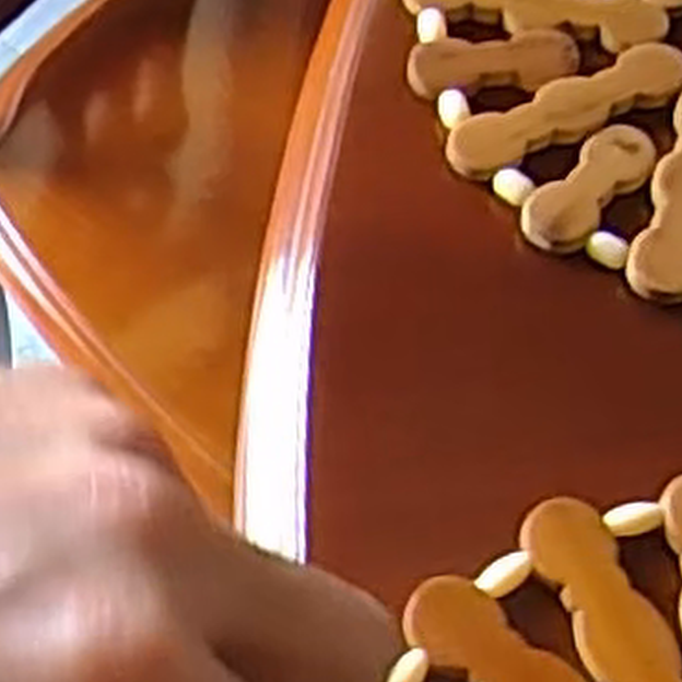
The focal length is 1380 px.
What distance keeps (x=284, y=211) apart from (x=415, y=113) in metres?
0.041

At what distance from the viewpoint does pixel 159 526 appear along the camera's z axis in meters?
0.192

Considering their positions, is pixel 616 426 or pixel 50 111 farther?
pixel 50 111

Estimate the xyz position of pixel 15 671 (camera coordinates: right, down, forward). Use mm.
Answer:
(-42, 43, 175)

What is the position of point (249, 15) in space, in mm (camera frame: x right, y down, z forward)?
(-54, -189, 817)

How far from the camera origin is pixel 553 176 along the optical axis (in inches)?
13.30

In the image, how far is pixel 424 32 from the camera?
0.359 meters

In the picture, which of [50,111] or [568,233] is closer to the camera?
[568,233]

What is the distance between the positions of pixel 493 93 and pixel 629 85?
0.112 ft

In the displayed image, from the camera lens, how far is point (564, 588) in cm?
28.0

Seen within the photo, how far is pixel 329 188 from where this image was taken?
1.131ft

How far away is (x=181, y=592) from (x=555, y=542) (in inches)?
4.56

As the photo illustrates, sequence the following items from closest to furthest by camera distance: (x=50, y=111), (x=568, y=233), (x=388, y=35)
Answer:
(x=568, y=233) < (x=388, y=35) < (x=50, y=111)

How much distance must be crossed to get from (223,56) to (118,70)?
72 mm

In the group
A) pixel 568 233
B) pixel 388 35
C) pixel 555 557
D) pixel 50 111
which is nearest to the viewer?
pixel 555 557

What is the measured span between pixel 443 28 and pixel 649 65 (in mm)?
53

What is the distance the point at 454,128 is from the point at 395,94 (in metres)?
0.020

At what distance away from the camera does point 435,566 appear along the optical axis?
0.279 m

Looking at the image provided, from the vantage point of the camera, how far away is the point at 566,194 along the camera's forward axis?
0.331 metres

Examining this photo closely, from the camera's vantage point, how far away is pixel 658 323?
0.319 meters

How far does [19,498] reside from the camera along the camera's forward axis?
19.1 cm

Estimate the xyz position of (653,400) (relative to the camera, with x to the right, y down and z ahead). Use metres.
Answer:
(0.069, 0.013, 0.307)
